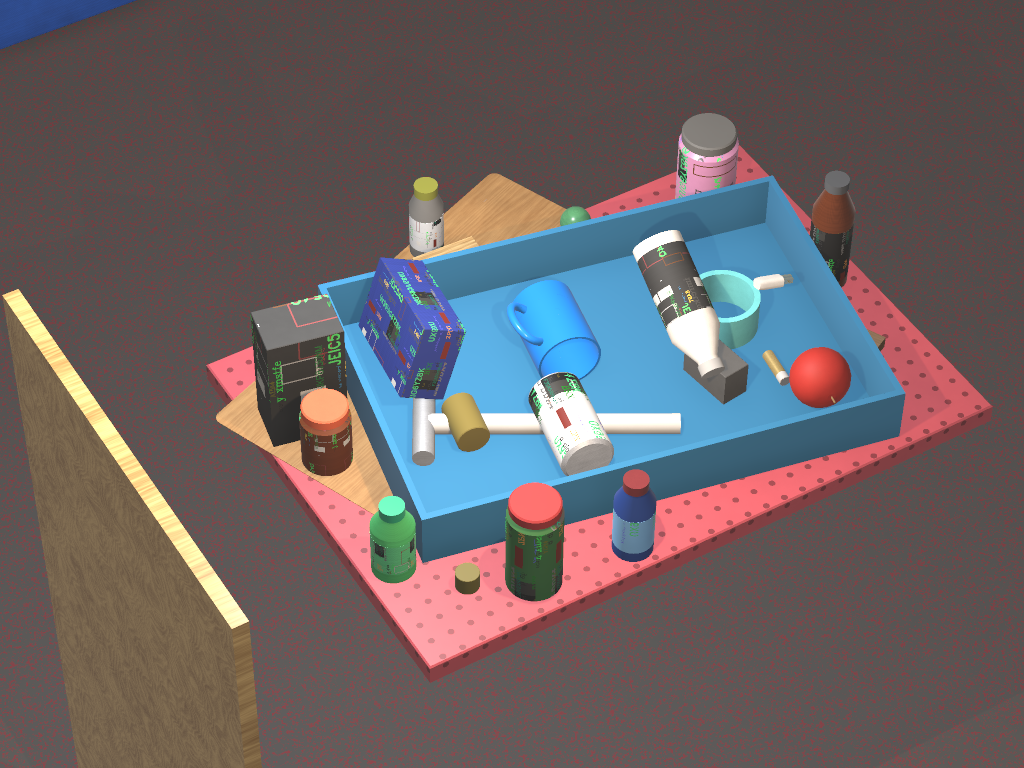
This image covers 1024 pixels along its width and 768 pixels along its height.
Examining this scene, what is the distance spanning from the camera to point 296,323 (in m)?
3.52

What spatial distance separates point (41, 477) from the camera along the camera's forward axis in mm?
3640

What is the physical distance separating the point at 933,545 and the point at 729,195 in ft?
2.99

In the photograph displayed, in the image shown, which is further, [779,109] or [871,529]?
[779,109]

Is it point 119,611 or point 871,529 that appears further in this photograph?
point 871,529

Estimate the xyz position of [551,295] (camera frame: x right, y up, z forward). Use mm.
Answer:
(48, 107, 3675)

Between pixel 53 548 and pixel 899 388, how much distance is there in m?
1.05

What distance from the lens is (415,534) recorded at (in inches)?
135.67

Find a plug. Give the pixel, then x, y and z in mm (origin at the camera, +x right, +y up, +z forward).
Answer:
(772, 281), at (319, 126, 3726)

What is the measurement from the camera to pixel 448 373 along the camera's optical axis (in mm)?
3604

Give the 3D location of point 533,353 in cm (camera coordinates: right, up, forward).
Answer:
(2.6, 3.7, 365.3)

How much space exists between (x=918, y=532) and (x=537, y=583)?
1.25 m

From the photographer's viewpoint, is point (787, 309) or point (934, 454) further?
point (934, 454)

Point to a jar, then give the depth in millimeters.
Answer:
(326, 432), 3523 millimeters

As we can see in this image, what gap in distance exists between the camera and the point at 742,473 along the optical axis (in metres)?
3.58

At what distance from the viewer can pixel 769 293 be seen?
3.79 metres

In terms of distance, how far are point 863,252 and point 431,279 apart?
144.9 cm

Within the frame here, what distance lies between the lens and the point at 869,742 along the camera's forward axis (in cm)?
426.5

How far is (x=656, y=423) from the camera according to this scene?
3610mm
